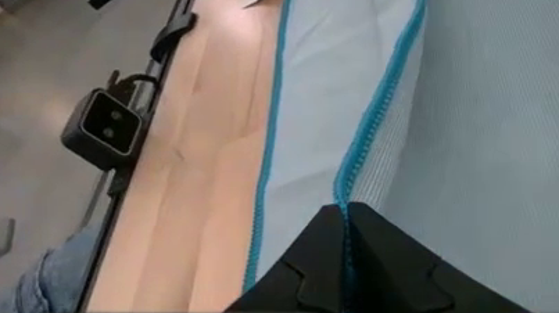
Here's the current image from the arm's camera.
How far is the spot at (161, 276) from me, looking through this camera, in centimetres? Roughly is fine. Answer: Somewhere near 26 cm.
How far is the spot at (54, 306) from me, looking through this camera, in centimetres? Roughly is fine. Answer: Somewhere near 64 cm.
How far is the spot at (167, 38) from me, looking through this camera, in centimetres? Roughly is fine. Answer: Somewhere near 45 cm.
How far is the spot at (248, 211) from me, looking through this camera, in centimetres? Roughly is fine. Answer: Somewhere near 24 cm.
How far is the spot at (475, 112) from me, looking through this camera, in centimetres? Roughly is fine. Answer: Somewhere near 19 cm.
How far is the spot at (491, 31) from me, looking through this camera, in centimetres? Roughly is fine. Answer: Somewhere near 21 cm.
